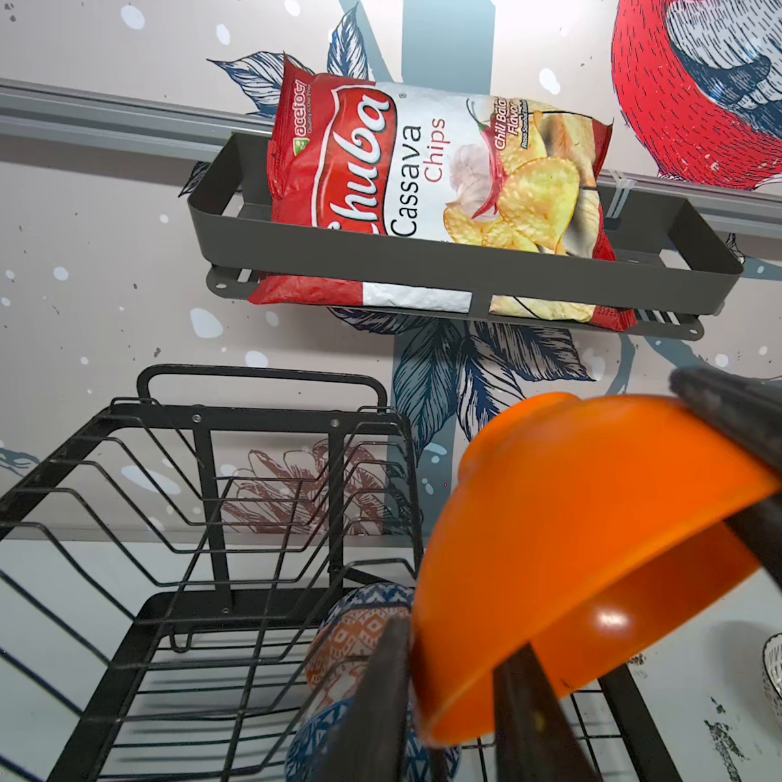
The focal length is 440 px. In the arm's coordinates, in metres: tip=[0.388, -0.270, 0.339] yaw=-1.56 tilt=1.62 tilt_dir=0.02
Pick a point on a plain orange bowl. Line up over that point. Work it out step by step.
Plain orange bowl: pixel (572, 528)
Going straight down, the gripper lands at: (446, 636)
Offset right in the picture ≈ 0.017 m
Offset up in the picture ≈ -0.005 m, ignoring height (the point only appears above the landing spot because of the viewpoint)
Picture right, in the arm's axes = (cos(yaw), sin(yaw)) = (cos(-1.56), sin(-1.56)) = (0.011, -1.000)
Picture up, in the arm's axes = (-sin(yaw), cos(yaw)) = (1.000, 0.011)
Move = offset right * picture right + offset up * picture up = 0.017 * (0.011, -1.000) + (-0.005) * (1.000, 0.011) = (-0.005, -0.017) m
Goal = tip + move = (0.388, -0.270) + (-0.005, -0.017) = (0.383, -0.287) m
Distance to move = sqrt((-0.005)^2 + (-0.017)^2) = 0.018 m
Already lined up (within 0.02 m)? 0.018 < 0.02, so yes
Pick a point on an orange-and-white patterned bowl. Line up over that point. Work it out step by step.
Orange-and-white patterned bowl: pixel (348, 644)
Going straight down, the gripper lands at: (446, 636)
Offset right in the picture ≈ -0.043 m
Offset up in the picture ≈ 0.164 m
Picture right, in the arm's axes = (cos(yaw), sin(yaw)) = (cos(-1.56), sin(-1.56)) = (0.011, -1.000)
Picture up, in the arm's axes = (-sin(yaw), cos(yaw)) = (1.000, 0.011)
Move = offset right * picture right + offset up * picture up = -0.043 * (0.011, -1.000) + 0.164 * (1.000, 0.011) = (0.164, 0.045) m
Goal = tip + move = (0.388, -0.270) + (0.164, 0.045) = (0.552, -0.225) m
Distance to move = sqrt(0.164^2 + 0.045^2) = 0.170 m
Already lined up (within 0.02 m)? 0.170 >= 0.02, so no
